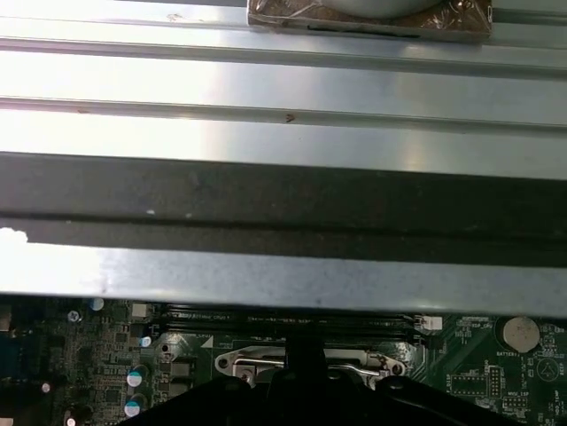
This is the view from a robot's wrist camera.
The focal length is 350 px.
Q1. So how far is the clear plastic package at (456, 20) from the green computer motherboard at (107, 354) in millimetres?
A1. 293

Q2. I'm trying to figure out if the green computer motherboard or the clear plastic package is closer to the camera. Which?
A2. green computer motherboard

